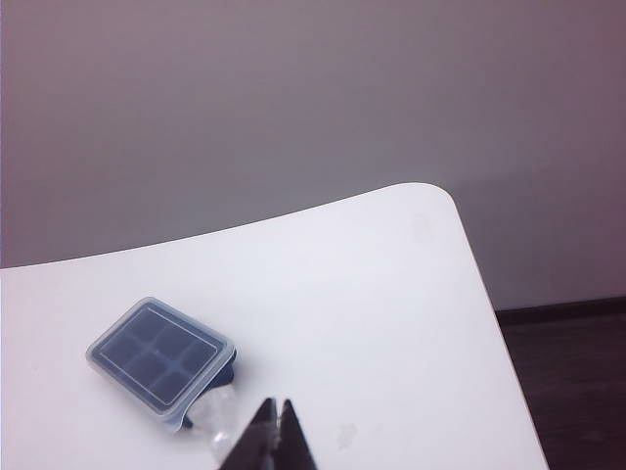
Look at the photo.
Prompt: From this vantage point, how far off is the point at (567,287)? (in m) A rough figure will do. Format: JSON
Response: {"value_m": 1.04}

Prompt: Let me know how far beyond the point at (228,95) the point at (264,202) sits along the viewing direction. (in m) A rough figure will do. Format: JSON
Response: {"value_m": 0.14}

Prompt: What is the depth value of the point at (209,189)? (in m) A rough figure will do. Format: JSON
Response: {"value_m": 0.86}

